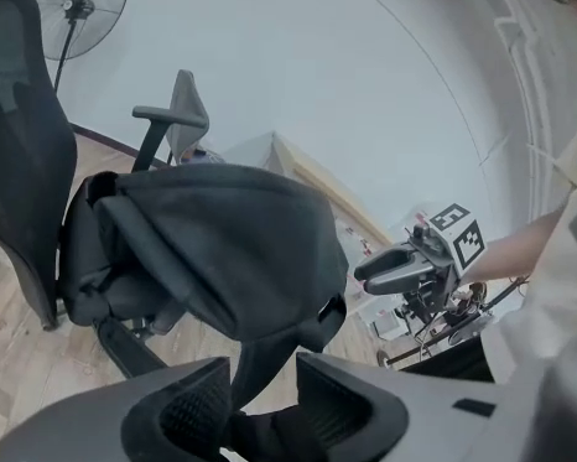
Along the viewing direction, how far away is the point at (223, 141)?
around 55.0 in
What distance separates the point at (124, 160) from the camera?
around 46.7 in
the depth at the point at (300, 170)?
around 24.0 in
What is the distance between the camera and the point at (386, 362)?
around 57.2 in
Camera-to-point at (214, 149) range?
around 55.8 in
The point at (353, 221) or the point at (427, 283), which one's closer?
the point at (427, 283)
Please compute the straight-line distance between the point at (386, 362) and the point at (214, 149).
around 96.8 in
